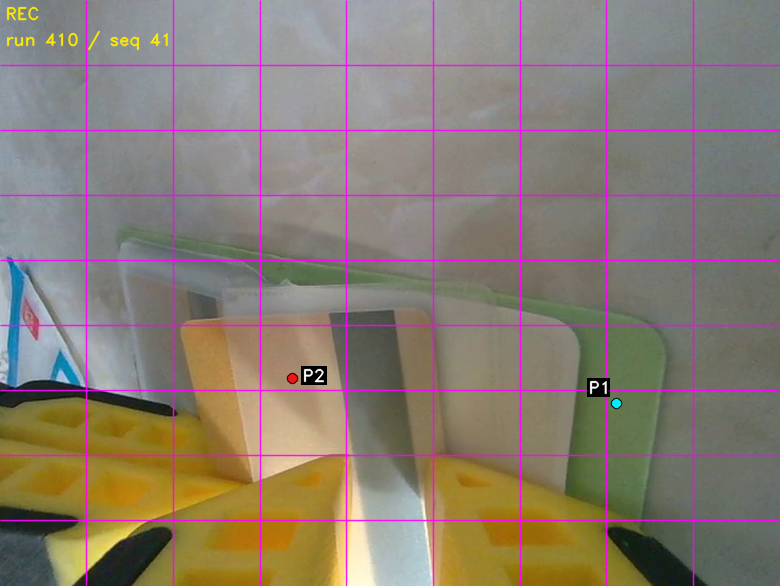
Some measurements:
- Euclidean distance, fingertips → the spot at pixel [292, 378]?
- approximately 28 mm
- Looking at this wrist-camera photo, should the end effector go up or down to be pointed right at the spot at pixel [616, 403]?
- up
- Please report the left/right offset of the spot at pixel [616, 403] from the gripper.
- right by 32 mm
